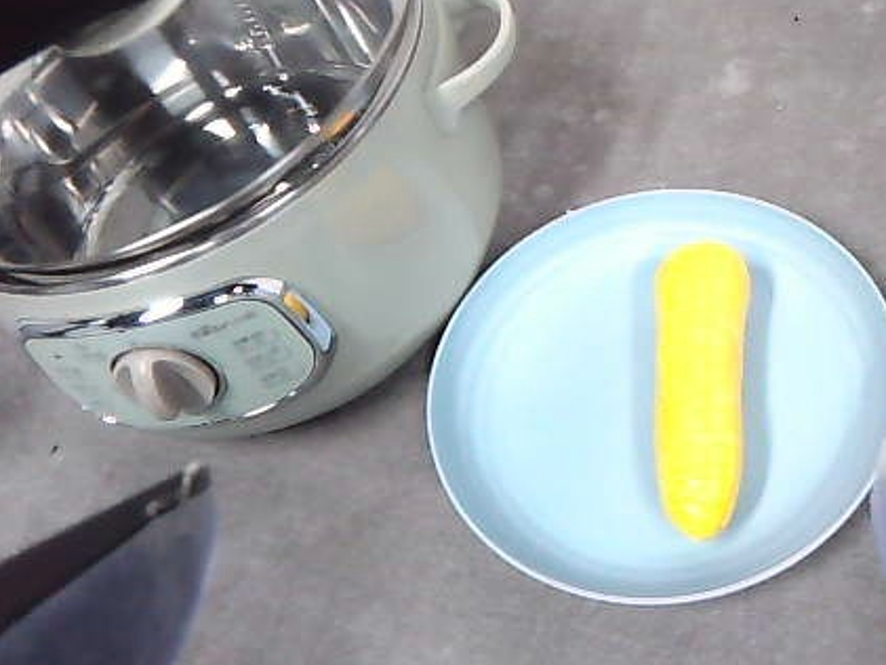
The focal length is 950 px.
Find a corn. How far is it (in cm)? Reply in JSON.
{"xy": [701, 285], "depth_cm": 40.5}
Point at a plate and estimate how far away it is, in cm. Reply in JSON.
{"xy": [544, 365], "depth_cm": 43.9}
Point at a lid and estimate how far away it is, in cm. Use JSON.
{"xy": [203, 102], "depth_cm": 50.8}
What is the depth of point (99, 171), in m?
0.492
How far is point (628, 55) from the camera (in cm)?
56.0
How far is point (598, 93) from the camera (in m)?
0.548
